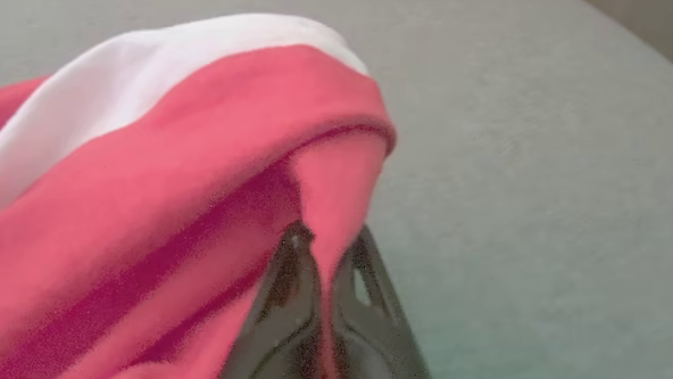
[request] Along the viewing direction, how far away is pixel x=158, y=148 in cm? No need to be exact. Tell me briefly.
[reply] Looks like 10 centimetres.
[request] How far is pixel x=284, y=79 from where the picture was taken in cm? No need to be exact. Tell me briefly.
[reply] 11 centimetres.
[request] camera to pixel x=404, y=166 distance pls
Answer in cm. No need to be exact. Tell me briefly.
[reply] The depth is 21 centimetres.
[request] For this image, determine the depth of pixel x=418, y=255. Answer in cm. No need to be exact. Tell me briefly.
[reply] Pixel x=418, y=255 sits about 18 centimetres away.
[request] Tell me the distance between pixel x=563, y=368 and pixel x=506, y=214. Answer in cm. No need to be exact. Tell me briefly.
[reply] Estimated: 6 centimetres.
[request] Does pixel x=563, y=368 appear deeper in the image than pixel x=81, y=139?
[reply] Yes
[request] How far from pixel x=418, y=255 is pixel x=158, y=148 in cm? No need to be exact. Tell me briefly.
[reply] Looks like 11 centimetres.
